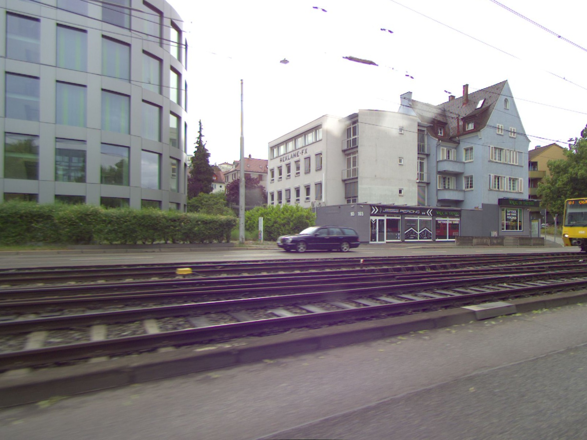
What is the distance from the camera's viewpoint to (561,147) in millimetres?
56039

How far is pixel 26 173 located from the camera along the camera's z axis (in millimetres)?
23065

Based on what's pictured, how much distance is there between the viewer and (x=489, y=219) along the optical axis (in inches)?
1534

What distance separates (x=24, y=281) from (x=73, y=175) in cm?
1760

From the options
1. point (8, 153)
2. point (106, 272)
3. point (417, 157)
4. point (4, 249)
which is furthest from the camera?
point (417, 157)

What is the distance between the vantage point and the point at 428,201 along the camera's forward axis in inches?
1578

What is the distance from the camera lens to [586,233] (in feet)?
73.1

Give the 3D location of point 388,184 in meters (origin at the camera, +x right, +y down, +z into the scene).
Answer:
(9.72, -3.48, 36.54)

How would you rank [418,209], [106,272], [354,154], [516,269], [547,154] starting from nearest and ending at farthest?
[106,272]
[516,269]
[418,209]
[354,154]
[547,154]

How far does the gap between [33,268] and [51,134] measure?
16094 mm

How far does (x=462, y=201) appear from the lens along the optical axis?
4001 centimetres

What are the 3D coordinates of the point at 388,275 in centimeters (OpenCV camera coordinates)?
(267, 150, 1000)

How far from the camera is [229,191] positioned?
77.8m

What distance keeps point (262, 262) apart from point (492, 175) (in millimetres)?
36082

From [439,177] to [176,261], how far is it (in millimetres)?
34884

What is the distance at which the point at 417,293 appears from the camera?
7.87 metres

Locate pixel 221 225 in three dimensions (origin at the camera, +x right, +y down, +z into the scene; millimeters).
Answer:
(-4017, 300, 20449)

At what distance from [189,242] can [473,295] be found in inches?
621

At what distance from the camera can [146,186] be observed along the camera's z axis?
27.1m

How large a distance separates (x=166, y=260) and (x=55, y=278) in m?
3.77

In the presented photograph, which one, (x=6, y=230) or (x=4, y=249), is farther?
(x=6, y=230)

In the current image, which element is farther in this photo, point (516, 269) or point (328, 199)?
point (328, 199)

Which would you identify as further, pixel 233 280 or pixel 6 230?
pixel 6 230
